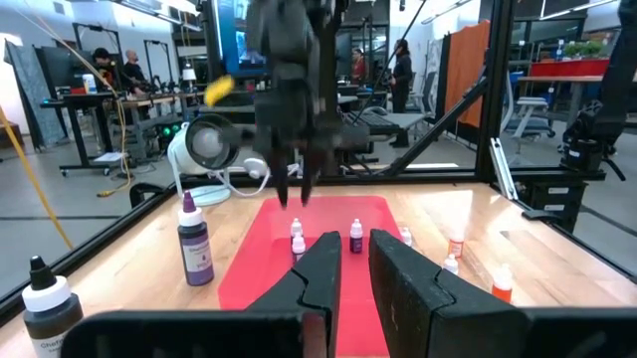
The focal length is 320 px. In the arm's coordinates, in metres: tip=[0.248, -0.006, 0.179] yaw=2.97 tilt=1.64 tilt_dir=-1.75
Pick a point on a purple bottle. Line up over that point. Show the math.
Purple bottle: at (194, 242)
Going straight down, the gripper lands: below the image
Offset right in the image ≈ -0.168 m
Offset up in the image ≈ 0.254 m
Image right, in the arm's axes = (cos(yaw), sin(yaw)) = (cos(2.97), sin(2.97)) = (-0.985, 0.171)
Image up, in the arm's axes = (-sin(yaw), cos(yaw)) = (-0.171, -0.985)
Move = offset right × image right + offset up × image up = -0.168 × (-0.985, 0.171) + 0.254 × (-0.171, -0.985) = (0.122, -0.279) m
Goal = tip + move = (0.248, -0.006) + (0.122, -0.279) = (0.370, -0.285) m
Distance to move = √(0.122² + (-0.279)²) = 0.305 m
Lined up before the move (within 0.02 m)? 0.305 ≥ 0.02, so no
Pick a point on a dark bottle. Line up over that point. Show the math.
Dark bottle: at (45, 302)
Going straight down, the gripper lands: below the image
Offset right in the image ≈ -0.229 m
Offset up in the image ≈ 0.113 m
Image right, in the arm's axes = (cos(yaw), sin(yaw)) = (cos(2.97), sin(2.97)) = (-0.985, 0.171)
Image up, in the arm's axes = (-sin(yaw), cos(yaw)) = (-0.171, -0.985)
Move = offset right × image right + offset up × image up = -0.229 × (-0.985, 0.171) + 0.113 × (-0.171, -0.985) = (0.206, -0.150) m
Goal = tip + move = (0.248, -0.006) + (0.206, -0.150) = (0.454, -0.156) m
Distance to move = √(0.206² + (-0.150)²) = 0.255 m
Lined up before the move (within 0.02 m)? 0.255 ≥ 0.02, so no
